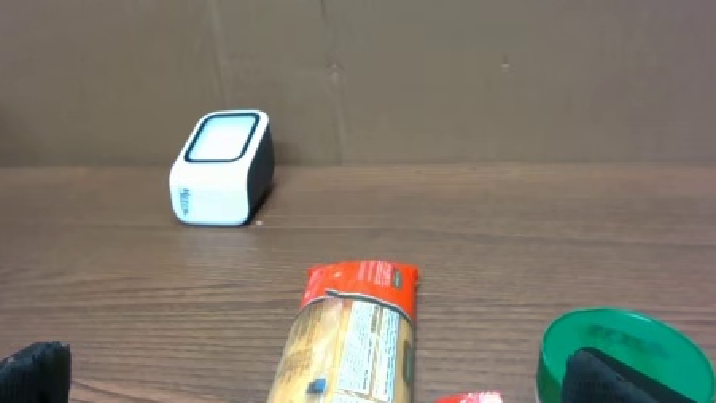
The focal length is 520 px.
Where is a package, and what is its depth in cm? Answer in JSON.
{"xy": [339, 402], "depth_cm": 27.5}
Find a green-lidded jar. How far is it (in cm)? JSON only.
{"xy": [626, 333], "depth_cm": 23.0}
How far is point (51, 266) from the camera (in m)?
0.514
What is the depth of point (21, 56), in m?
0.733
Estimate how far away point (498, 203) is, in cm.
51.6
